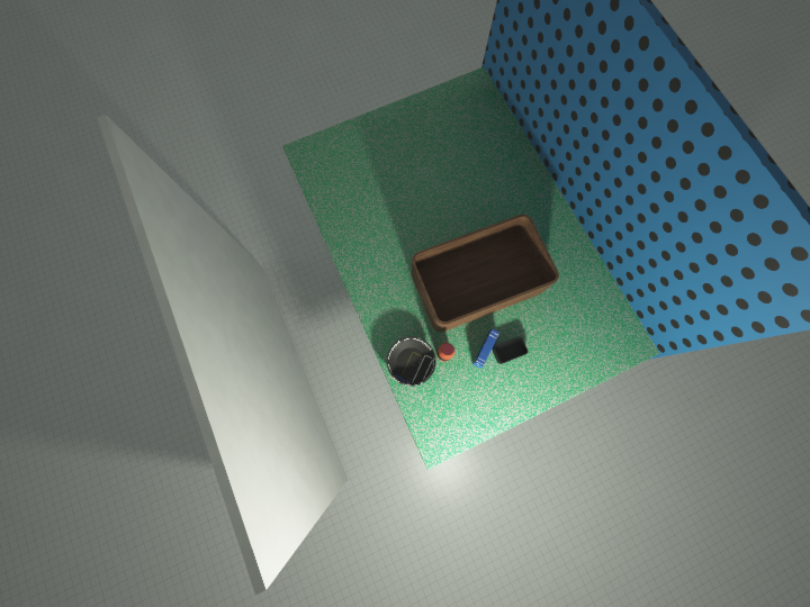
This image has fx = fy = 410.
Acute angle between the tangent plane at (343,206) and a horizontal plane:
0°
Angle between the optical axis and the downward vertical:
14°
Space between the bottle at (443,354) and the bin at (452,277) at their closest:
3.9cm
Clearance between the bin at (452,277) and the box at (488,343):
4.4cm
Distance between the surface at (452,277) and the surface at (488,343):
21.9cm
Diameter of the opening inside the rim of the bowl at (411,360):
12.6cm
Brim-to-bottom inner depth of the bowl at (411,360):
2.9cm
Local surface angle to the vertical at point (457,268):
90°
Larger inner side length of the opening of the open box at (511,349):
8.0cm
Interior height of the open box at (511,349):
2.2cm
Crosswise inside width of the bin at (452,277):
19.4cm
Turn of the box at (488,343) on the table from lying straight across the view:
62°
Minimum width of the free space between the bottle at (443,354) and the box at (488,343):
6.0cm
